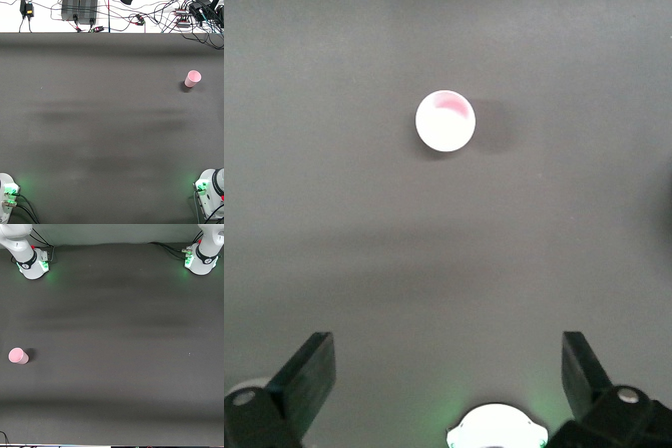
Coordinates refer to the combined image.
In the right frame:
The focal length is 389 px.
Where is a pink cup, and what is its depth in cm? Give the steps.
Location: (445, 121)
Edge pixels: (445, 90), (445, 151)
Size in the image = 151 - 90 = 61 px
Real size ≈ 8.1 cm
Depth = focal length × real size / size in the image = 389 × 8.1 / 61 = 51.7 cm
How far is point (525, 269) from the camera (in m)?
0.635
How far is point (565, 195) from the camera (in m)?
0.598
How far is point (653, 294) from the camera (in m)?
0.635
